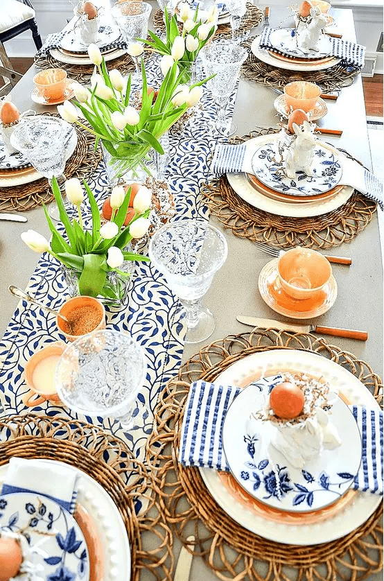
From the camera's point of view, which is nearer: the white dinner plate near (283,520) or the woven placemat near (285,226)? white dinner plate
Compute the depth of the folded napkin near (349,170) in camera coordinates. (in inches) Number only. 53.8
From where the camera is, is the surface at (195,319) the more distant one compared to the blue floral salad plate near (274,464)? Yes
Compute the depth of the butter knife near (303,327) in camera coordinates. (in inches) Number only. 44.5
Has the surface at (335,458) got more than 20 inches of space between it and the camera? Yes
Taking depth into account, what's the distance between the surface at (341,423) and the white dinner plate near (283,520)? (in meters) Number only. 0.163
